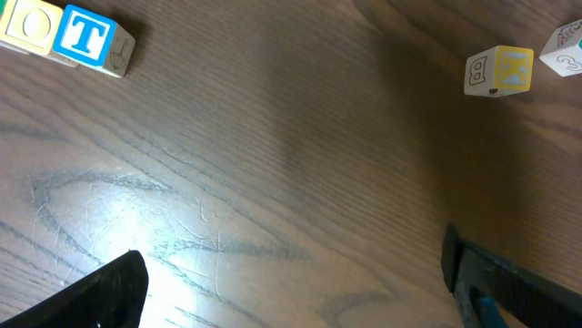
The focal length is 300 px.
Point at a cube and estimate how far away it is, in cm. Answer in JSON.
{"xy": [560, 56], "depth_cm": 22.9}
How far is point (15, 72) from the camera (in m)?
0.199
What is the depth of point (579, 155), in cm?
25.4
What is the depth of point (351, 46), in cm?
22.5
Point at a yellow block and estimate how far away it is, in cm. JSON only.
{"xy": [514, 63], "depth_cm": 21.2}
